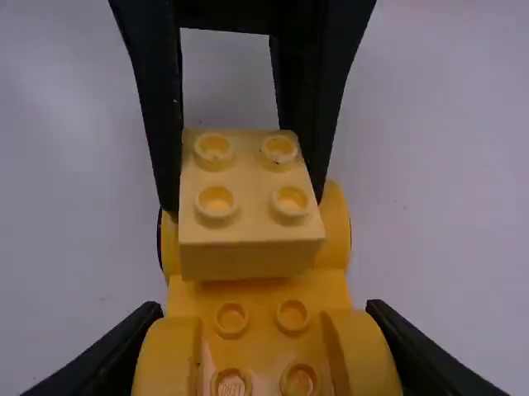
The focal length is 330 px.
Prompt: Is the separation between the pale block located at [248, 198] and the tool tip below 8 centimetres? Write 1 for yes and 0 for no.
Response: 1

